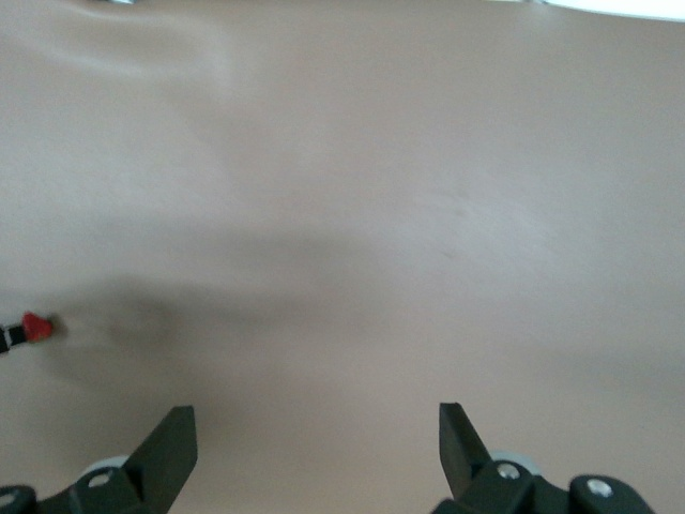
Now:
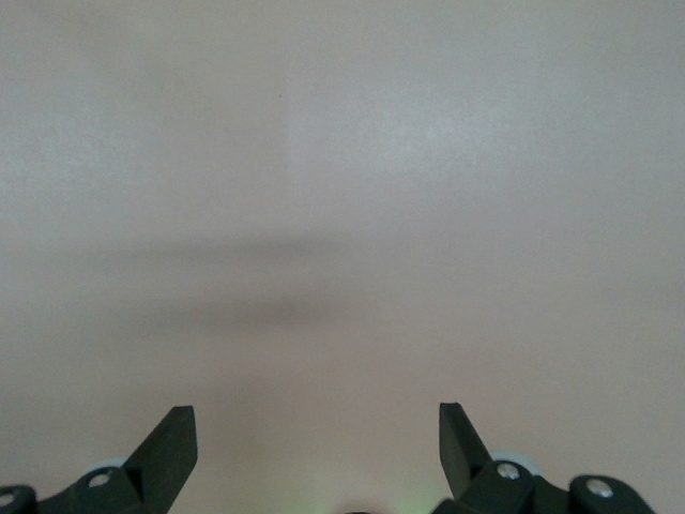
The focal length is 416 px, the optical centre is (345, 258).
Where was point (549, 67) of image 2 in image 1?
out of view
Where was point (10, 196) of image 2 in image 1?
[91, 305]
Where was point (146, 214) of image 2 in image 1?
[244, 357]
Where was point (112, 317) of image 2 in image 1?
hidden
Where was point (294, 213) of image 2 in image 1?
[426, 390]
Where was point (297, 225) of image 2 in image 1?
[426, 405]
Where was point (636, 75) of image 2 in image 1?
out of view
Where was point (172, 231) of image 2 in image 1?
[272, 383]
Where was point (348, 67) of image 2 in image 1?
[527, 235]
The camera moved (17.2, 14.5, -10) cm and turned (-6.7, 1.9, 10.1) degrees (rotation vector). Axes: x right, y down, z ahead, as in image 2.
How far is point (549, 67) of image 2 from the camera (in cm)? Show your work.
In image 1: out of view, so can't triangulate
Estimated depth ~ 55.6 cm
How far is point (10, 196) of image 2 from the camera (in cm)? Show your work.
In image 1: (91, 305)
Lens distortion: small
Without the rotation = (91, 305) rotated by (6.7, -1.9, -10.1) degrees = (83, 302)
Disparity in y = 302 - 196 = 106 px
Pixels from centre = 302 - 258 = 44 px
Depth = (focal length * move down - pixels from centre * move ahead) / disparity = (416 * 14.5 - 44 * (-10)) / 106 = (6032 - (-440)) / 106 = 6472 / 106 = 61.1 cm
